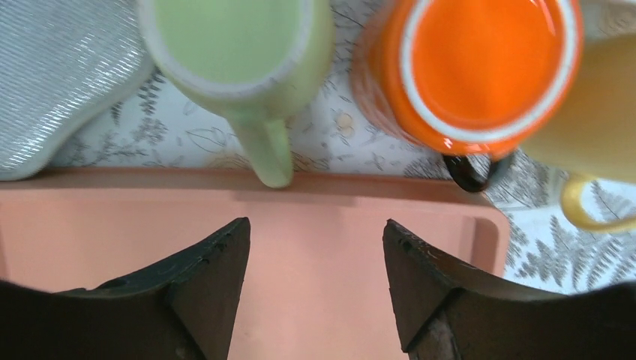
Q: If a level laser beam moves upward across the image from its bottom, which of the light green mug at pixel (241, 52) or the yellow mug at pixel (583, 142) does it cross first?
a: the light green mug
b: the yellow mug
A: b: the yellow mug
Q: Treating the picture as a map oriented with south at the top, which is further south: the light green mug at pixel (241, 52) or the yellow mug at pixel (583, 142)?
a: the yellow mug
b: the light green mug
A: b: the light green mug
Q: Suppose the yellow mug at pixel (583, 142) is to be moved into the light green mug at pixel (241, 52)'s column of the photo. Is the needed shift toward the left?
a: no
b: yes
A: b: yes
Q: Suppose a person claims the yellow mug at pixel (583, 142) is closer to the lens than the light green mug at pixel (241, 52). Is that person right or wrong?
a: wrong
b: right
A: a: wrong
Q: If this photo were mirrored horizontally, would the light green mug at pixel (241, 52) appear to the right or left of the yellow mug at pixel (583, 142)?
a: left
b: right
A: b: right
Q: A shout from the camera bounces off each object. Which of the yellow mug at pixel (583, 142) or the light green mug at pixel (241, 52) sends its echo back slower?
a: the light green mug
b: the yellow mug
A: b: the yellow mug
